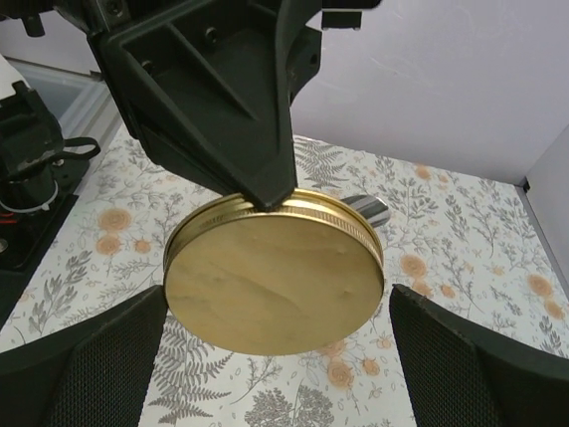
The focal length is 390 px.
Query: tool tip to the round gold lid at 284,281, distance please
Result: around 10 mm
